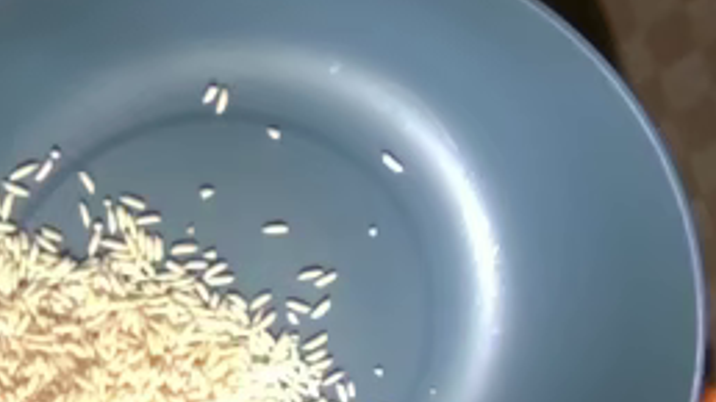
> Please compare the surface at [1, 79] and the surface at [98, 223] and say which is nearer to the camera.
The surface at [1, 79].
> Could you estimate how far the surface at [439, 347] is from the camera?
9.8 inches.
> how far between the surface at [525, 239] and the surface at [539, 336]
1.0 inches.
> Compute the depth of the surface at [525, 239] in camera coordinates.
9.1 inches.
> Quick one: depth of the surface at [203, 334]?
8.7 inches.
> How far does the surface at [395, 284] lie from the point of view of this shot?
9.4 inches.
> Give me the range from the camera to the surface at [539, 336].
9.4 inches.
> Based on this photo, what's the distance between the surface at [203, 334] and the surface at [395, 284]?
2.0 inches.
